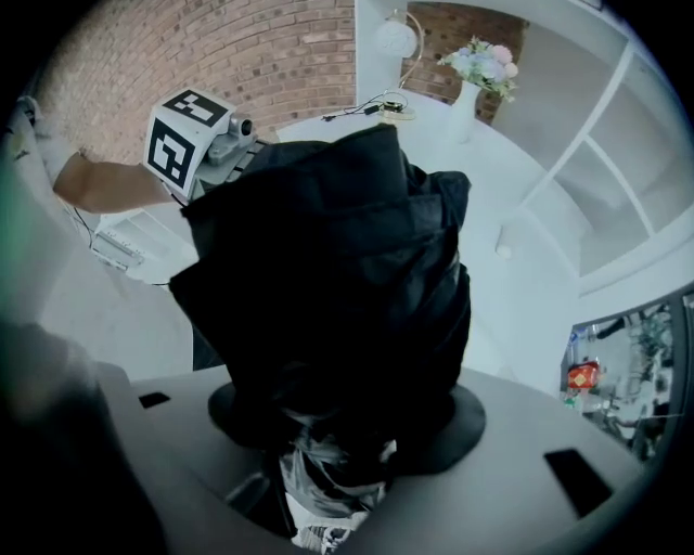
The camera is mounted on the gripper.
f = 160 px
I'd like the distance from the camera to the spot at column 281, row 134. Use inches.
I'd estimate 16.7 inches.
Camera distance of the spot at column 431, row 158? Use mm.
The depth is 342 millimetres.
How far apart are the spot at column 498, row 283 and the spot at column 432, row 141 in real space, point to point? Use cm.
approx 45.1 centimetres
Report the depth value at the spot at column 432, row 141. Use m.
Close to 0.383 metres.
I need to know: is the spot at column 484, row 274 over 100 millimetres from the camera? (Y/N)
Y
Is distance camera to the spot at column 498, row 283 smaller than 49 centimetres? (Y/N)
Y
